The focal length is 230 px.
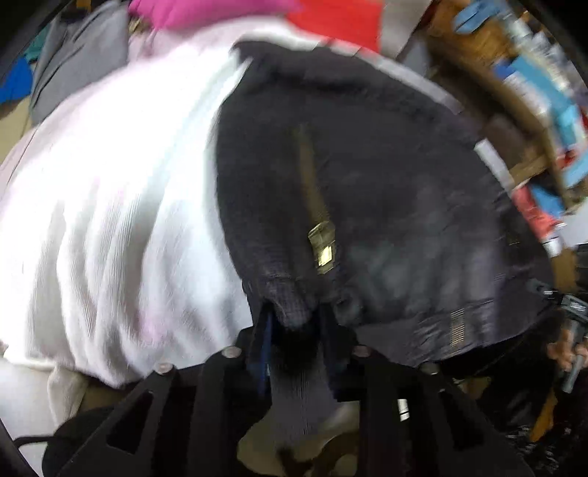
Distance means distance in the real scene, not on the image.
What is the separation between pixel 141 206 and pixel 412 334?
22.4cm

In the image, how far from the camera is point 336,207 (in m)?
0.16

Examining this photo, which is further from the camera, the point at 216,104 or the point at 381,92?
the point at 381,92

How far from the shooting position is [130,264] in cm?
12.3

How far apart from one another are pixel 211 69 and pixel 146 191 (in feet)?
0.75

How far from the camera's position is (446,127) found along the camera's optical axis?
0.26 metres

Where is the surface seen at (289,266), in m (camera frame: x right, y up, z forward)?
(-0.003, -0.008, 0.131)

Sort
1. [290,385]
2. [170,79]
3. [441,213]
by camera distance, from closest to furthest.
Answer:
[290,385] → [441,213] → [170,79]

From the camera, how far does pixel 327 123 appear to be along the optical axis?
19.4 centimetres

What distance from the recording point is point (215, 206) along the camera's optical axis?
0.477 ft

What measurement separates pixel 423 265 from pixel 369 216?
60mm

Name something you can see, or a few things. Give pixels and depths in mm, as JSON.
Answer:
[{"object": "brass pocket zipper", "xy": [319, 239], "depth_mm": 149}, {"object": "black quilted jacket", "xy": [386, 191], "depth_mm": 172}, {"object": "white blanket", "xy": [110, 219], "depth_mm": 125}]

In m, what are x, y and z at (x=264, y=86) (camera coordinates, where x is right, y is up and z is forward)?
(-0.033, 0.185, 0.200)

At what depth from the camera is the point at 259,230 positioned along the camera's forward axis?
0.448 ft

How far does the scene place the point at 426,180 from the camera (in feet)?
0.63

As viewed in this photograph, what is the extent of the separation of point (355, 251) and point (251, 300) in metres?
0.08

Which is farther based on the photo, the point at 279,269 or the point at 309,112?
the point at 309,112

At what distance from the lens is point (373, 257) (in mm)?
152
